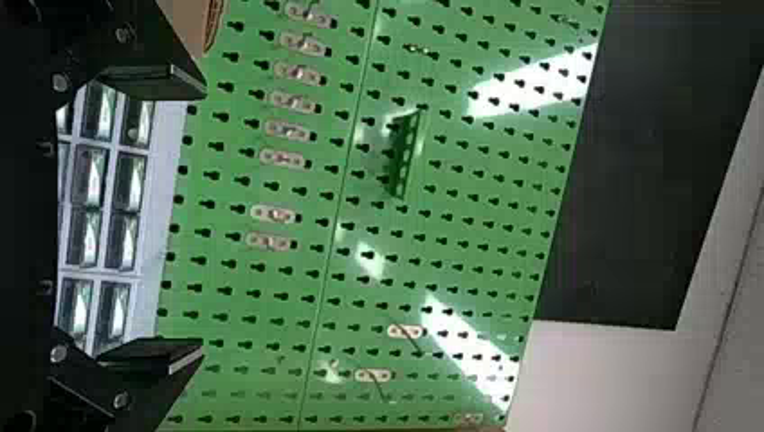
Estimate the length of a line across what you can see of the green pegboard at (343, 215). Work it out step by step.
Real size ≈ 75.0 cm
Edge pixels: (173, 215), (555, 215)
Size in the image = 555 − 173 = 382 px
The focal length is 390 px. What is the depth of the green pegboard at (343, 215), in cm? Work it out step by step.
Distance = focal length × real size ÷ size in the image = 390 × 75.0 ÷ 382 = 76.6 cm
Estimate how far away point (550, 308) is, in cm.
95.4
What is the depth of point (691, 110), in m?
0.93
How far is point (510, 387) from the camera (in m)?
0.89
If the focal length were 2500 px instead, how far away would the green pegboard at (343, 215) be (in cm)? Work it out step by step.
Distance = focal length × real size ÷ size in the image = 2500 × 75.0 ÷ 382 = 490.8 cm
